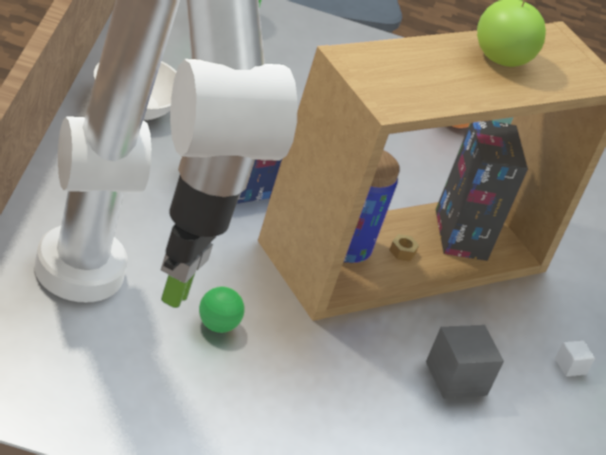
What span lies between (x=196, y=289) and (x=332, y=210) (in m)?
0.206

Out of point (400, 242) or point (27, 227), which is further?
point (400, 242)

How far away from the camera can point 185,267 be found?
138.6 centimetres

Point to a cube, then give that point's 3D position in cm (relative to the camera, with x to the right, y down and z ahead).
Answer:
[575,358], at (34.3, 16.5, 191.0)

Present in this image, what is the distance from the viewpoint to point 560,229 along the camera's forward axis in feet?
6.646

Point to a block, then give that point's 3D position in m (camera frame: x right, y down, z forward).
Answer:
(464, 361), at (0.193, 0.160, 1.808)

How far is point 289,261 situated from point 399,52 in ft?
0.986

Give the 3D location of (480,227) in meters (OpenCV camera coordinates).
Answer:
(0.235, -0.001, 2.001)

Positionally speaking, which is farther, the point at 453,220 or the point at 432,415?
the point at 453,220

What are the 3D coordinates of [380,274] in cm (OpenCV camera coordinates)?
(10.0, 6.1, 196.5)

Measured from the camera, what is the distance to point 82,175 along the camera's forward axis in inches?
66.57

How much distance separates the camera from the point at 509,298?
2.019 metres

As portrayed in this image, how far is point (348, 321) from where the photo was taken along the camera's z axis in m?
1.904

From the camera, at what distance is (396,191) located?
7.004ft

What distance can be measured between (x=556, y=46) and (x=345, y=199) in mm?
366

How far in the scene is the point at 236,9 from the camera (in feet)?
4.297

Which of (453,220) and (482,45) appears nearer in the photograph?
(482,45)

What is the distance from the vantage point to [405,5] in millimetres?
3991

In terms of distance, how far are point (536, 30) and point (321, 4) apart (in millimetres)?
1212
